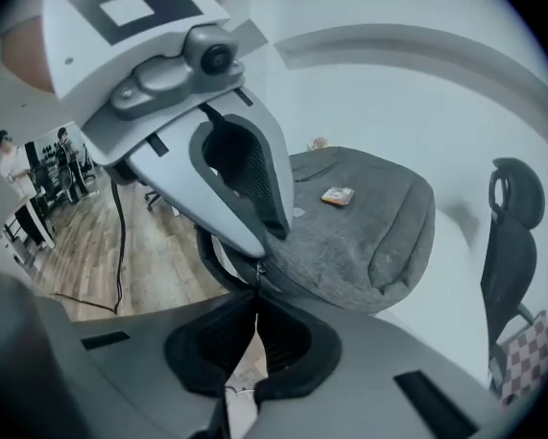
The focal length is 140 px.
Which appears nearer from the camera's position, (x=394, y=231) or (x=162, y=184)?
(x=162, y=184)

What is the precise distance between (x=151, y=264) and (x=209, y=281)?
550mm

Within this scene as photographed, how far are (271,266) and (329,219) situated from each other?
12.6cm

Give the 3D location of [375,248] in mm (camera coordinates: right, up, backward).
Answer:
(113, -32, -144)

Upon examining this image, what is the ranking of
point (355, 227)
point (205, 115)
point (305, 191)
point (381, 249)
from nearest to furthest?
point (205, 115) < point (381, 249) < point (355, 227) < point (305, 191)

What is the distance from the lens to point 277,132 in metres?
0.113

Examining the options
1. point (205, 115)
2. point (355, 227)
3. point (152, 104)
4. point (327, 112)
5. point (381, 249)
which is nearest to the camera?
point (152, 104)

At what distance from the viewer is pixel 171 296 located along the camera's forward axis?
2.566 feet

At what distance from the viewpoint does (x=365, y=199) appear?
23.2 cm

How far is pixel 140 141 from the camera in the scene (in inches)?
2.35

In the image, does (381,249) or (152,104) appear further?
(381,249)

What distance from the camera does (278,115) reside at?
0.901 meters

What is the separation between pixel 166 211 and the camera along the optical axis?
144.2 cm

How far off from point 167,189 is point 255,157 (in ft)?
0.223

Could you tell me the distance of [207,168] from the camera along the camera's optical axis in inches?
3.44

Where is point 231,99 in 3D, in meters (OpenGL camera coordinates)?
(-0.031, 0.095, -0.092)

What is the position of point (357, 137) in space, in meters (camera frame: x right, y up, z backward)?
(0.474, 0.450, -0.700)

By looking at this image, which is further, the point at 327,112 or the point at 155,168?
the point at 327,112

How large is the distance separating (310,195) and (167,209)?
1.812 m

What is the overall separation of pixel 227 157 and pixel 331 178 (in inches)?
10.08

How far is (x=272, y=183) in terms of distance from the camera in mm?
109

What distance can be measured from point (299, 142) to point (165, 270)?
1.400m

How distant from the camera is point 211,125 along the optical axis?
0.087 meters
